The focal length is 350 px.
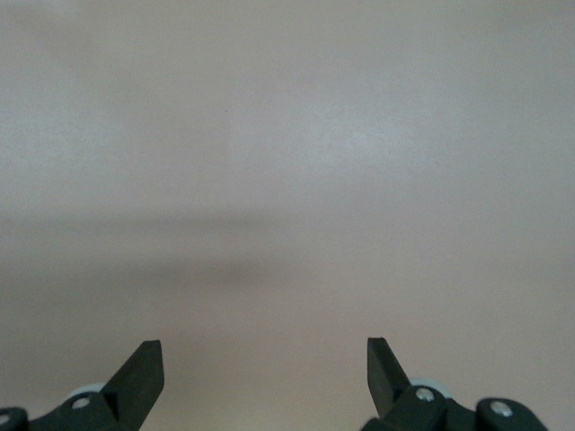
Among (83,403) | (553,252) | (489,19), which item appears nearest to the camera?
(83,403)

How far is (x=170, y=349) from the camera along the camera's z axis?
2.113 ft

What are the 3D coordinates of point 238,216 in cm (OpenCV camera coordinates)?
(-8.9, 0.0, 60.8)

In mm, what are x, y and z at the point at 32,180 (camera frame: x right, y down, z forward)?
(-449, -63, 602)

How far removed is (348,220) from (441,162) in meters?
0.19

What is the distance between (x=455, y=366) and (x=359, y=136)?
0.46 metres

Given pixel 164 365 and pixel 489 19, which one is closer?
pixel 489 19

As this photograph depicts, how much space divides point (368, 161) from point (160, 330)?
0.48 metres

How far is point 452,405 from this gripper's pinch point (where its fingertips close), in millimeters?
85

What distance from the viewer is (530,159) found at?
23.24 inches

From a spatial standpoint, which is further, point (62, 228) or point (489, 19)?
point (62, 228)

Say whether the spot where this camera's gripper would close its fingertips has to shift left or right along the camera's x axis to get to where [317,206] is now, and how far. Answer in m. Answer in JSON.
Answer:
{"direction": "right", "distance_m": 0.059}

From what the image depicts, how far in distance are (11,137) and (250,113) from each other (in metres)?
0.41

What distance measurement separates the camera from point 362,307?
0.63 m

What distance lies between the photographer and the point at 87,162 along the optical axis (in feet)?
1.96

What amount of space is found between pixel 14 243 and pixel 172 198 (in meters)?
0.30

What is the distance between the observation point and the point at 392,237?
24.10 inches

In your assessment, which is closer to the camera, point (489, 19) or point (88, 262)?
point (489, 19)

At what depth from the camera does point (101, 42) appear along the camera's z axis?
1.866ft

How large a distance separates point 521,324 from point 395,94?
0.48m

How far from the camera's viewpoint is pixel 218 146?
591 millimetres

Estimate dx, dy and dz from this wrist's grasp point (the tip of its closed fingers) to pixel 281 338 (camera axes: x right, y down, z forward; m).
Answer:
(-0.004, 0.166, 0.476)

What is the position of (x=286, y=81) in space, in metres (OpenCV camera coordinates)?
(-0.006, -0.225, 0.576)

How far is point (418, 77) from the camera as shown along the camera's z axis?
0.57 metres

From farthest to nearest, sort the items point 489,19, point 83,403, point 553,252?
point 553,252 → point 489,19 → point 83,403

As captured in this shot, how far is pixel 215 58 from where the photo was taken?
1.875ft

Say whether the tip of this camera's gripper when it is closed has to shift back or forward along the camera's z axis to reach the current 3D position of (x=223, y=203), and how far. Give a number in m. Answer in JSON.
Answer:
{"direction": "forward", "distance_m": 0.441}
